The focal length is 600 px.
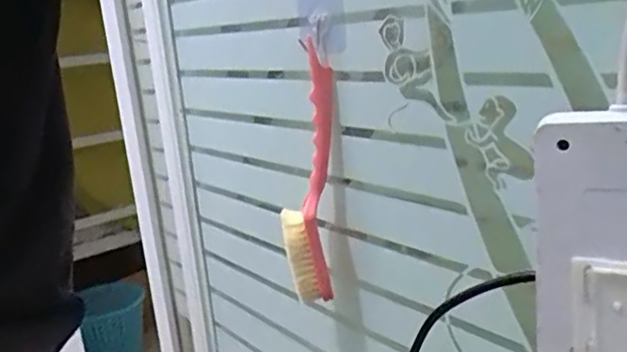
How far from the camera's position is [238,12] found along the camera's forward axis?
567 mm

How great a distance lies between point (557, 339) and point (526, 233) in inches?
3.14

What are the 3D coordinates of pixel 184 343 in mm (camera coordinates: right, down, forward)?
(-203, 262, 947)

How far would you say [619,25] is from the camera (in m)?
0.281

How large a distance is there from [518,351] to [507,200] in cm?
10.0

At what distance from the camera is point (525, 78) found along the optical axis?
0.342 meters

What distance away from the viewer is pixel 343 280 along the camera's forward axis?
52.2cm

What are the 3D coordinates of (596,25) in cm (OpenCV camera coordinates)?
(14.1, -7.5, 30.1)

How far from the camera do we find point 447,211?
16.19 inches

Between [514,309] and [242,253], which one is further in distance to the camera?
[242,253]

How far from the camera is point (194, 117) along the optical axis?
2.212ft

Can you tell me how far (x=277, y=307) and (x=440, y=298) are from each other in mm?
228

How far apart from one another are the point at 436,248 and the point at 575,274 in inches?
5.79

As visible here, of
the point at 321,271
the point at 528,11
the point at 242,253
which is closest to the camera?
the point at 528,11

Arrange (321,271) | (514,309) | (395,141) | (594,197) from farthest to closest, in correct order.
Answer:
1. (321,271)
2. (395,141)
3. (514,309)
4. (594,197)

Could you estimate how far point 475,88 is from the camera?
14.60 inches

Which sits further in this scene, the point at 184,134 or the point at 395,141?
the point at 184,134

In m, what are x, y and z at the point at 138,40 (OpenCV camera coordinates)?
(-0.240, -0.187, 0.829)

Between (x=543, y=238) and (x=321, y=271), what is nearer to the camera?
(x=543, y=238)

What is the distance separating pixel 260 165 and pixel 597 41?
351 millimetres

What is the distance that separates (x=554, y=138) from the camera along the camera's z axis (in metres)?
0.279

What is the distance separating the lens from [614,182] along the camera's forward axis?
0.269m

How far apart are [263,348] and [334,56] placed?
1.149 ft
